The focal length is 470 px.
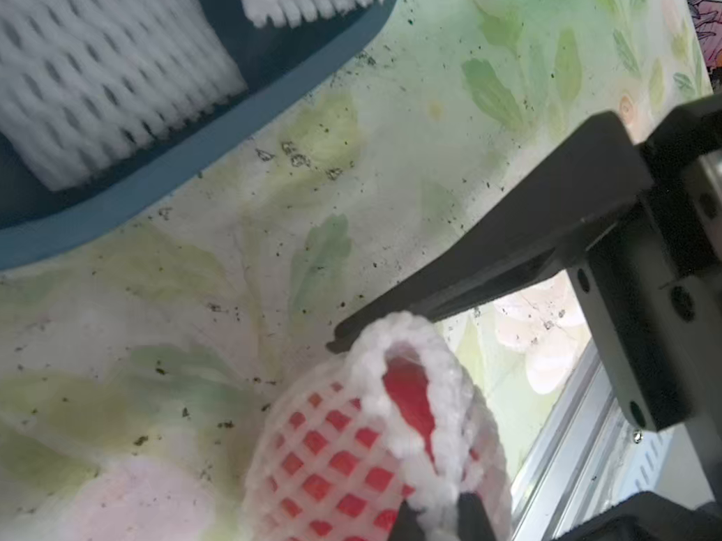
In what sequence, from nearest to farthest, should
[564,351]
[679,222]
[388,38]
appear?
[679,222] < [388,38] < [564,351]

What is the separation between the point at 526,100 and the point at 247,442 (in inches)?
8.66

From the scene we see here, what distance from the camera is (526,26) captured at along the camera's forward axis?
0.873 ft

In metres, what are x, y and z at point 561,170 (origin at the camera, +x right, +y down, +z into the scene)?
(0.047, -0.022, 0.103)

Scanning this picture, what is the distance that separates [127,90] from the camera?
13.0 cm

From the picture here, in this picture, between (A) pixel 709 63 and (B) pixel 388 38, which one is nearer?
(B) pixel 388 38

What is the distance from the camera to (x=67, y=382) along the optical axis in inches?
5.77

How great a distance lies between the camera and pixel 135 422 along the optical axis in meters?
0.15

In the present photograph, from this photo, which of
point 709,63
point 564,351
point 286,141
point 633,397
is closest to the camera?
point 633,397

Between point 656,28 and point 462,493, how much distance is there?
435mm

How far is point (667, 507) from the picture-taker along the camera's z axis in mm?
96

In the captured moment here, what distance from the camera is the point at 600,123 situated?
0.10 metres

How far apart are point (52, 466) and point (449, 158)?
0.18m

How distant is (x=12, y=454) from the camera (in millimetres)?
140

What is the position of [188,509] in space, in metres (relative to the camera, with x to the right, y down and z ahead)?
(-0.051, 0.069, 0.160)

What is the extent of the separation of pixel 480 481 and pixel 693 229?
73 mm

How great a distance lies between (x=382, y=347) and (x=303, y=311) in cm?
8.3

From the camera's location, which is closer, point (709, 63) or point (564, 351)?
point (564, 351)

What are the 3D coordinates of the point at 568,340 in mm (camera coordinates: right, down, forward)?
(126, 40, 269)

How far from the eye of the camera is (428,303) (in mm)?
119

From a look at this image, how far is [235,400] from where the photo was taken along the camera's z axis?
0.553ft

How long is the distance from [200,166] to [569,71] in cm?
27.2
